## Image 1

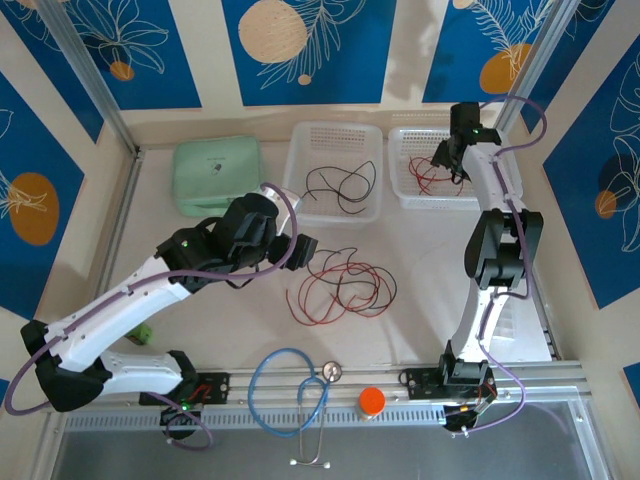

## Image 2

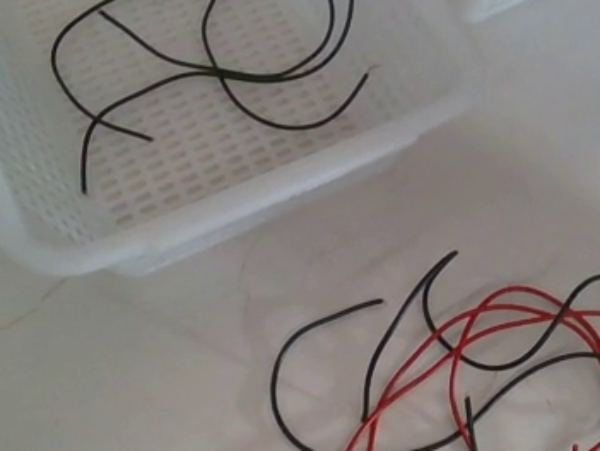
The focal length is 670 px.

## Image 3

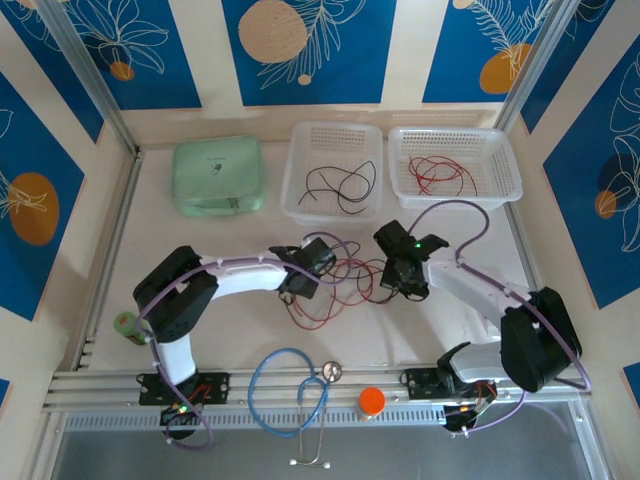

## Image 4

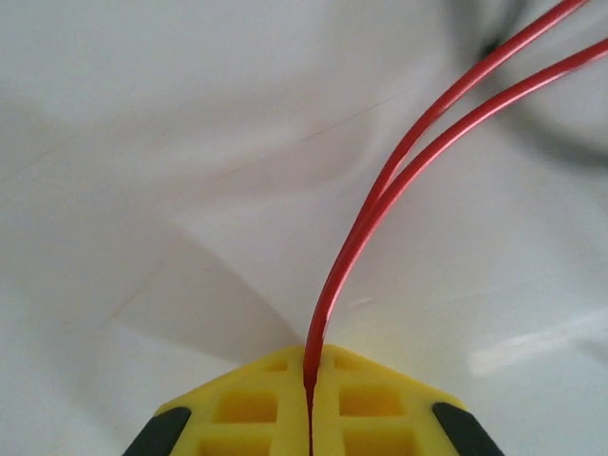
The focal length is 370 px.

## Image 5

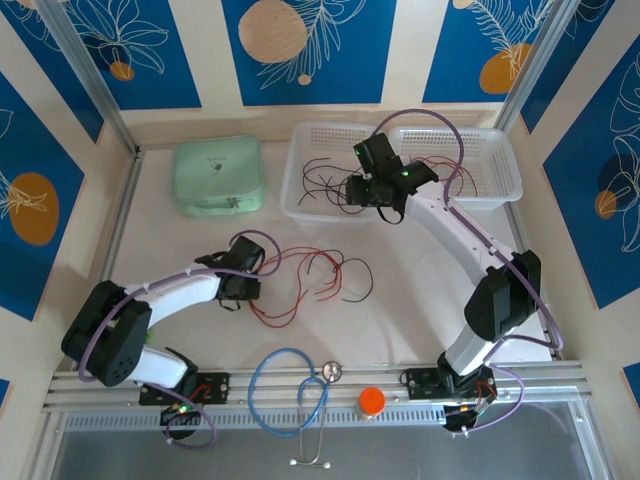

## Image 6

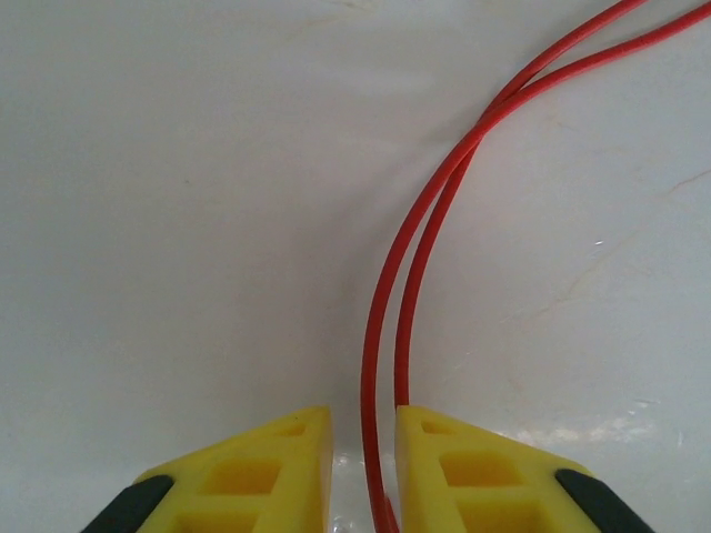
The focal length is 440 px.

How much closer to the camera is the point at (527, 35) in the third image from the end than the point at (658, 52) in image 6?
2.9cm

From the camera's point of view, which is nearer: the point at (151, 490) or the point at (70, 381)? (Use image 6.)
The point at (151, 490)

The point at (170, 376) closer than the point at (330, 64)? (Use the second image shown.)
Yep

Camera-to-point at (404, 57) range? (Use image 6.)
~10.7cm

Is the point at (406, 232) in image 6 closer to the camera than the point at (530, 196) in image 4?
Nope

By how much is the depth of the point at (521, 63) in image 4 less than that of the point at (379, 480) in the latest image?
2.7cm

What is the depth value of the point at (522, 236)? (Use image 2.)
~42.6cm

